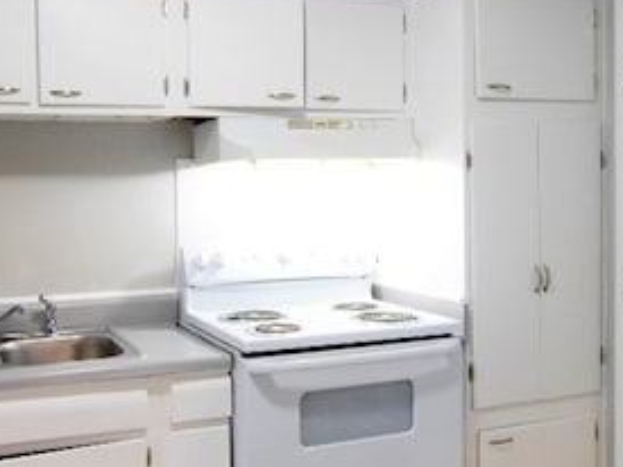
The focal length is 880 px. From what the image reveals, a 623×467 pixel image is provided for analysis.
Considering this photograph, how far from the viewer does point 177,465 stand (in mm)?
2666

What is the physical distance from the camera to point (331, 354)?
2.73 m

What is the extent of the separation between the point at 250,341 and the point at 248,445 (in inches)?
12.2

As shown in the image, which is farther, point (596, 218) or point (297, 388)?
point (596, 218)

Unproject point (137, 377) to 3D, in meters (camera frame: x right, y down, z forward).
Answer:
(-0.51, 0.42, 2.60)

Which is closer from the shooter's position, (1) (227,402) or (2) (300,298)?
(1) (227,402)

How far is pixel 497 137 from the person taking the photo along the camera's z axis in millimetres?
3032

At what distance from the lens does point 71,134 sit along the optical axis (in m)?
3.18

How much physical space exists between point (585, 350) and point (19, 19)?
89.0 inches

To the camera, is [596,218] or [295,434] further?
[596,218]

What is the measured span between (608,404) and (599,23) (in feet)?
4.63

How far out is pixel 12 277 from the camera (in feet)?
10.2

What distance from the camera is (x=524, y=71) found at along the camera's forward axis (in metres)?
3.06

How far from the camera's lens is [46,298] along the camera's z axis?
124 inches

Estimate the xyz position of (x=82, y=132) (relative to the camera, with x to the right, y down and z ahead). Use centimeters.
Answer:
(-82, -36, 319)

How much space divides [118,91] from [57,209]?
55 centimetres

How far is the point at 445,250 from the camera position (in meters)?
3.12

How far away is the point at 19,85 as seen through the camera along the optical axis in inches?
110

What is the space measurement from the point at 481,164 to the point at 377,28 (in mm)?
647

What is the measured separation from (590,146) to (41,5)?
1955 mm

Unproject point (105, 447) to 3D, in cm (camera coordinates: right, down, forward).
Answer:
(-59, 62, 256)
